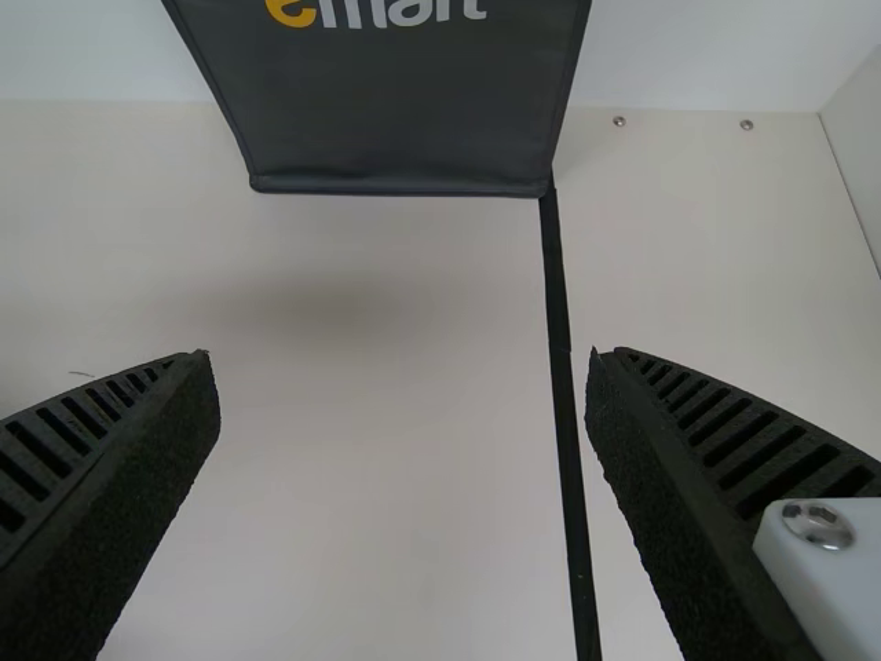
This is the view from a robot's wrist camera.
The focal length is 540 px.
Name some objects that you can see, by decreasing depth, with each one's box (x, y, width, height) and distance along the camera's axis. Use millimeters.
1. black emart fabric bag: [164, 0, 427, 197]; 433 mm
2. black strap: [540, 179, 62, 482]; 382 mm

